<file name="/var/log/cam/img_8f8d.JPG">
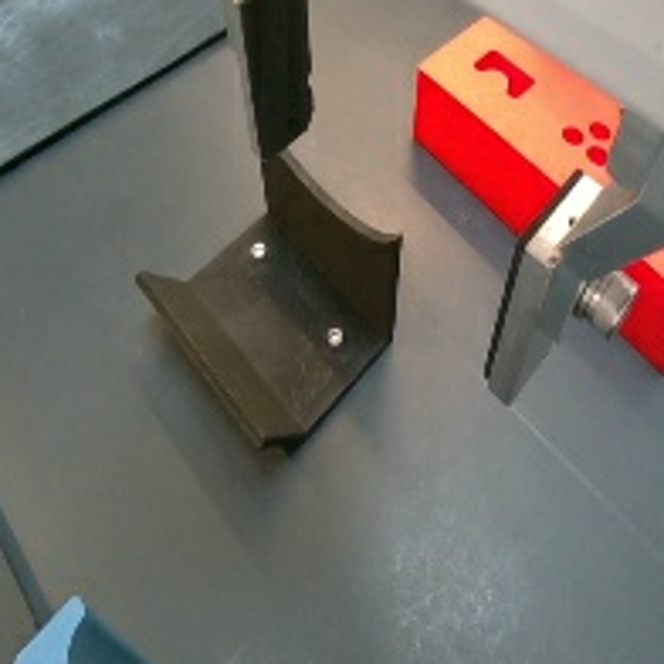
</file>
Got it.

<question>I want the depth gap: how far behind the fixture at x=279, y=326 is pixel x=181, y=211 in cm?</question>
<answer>5.7</answer>
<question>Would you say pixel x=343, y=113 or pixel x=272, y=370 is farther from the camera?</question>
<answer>pixel x=343, y=113</answer>
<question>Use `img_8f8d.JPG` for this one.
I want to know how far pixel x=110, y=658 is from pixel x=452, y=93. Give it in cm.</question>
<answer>32.6</answer>
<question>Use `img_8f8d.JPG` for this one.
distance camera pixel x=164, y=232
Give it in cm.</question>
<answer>38.8</answer>
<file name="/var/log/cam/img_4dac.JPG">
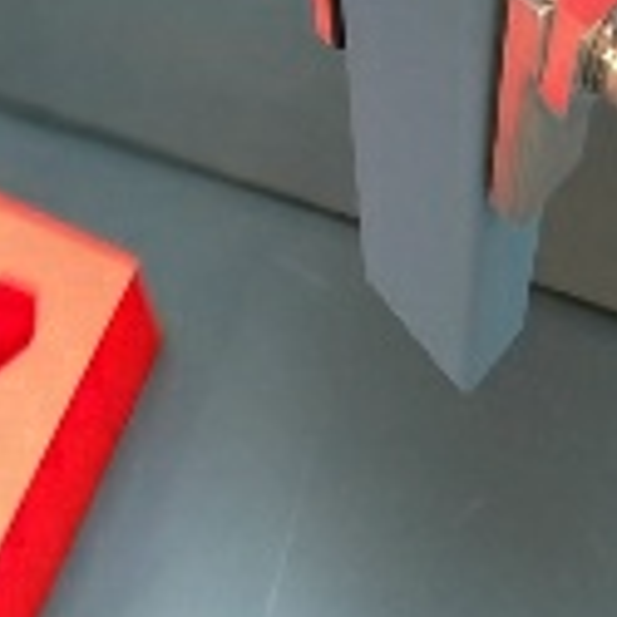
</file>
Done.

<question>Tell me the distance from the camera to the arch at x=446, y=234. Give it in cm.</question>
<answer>15.5</answer>
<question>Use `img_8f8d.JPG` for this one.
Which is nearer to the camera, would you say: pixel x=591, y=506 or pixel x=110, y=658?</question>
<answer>pixel x=110, y=658</answer>
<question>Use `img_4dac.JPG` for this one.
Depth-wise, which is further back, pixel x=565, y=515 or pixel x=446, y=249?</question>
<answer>pixel x=565, y=515</answer>
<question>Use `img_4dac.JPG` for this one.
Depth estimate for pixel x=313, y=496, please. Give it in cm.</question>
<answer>34.6</answer>
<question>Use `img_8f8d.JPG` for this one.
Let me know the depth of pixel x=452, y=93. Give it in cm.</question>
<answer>37.2</answer>
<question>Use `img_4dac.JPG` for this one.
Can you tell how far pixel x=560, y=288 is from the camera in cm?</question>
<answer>36.6</answer>
